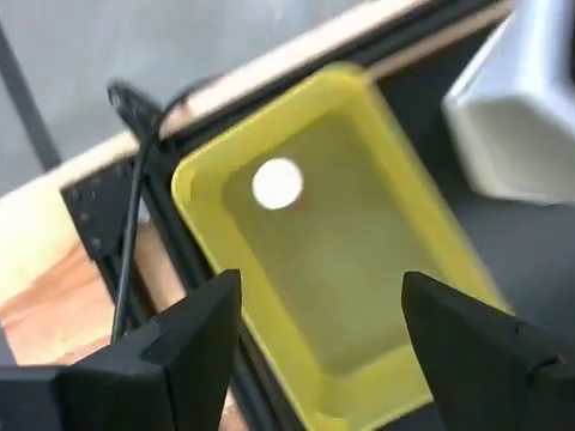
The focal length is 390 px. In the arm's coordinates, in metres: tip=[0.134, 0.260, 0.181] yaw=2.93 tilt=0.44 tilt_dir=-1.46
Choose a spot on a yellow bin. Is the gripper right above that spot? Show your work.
Yellow bin: at (310, 204)
Going straight down, the gripper lands at: (339, 261)
Offset right in the image: about -0.022 m
Offset up in the image: about 0.045 m
Image right, in the arm's axes = (cos(yaw), sin(yaw)) = (cos(2.93), sin(2.93)) = (-0.978, 0.210)
Image up, in the arm's axes = (-sin(yaw), cos(yaw)) = (-0.210, -0.978)
Move = offset right * image right + offset up * image up = -0.022 * (-0.978, 0.210) + 0.045 * (-0.210, -0.978) = (0.012, -0.049) m
New position = tip + move = (0.134, 0.260) + (0.012, -0.049) = (0.146, 0.211) m
Distance to move = sqrt(0.012^2 + (-0.049)^2) = 0.050 m
Lined up (within 0.02 m)? 0.050 >= 0.02, so no
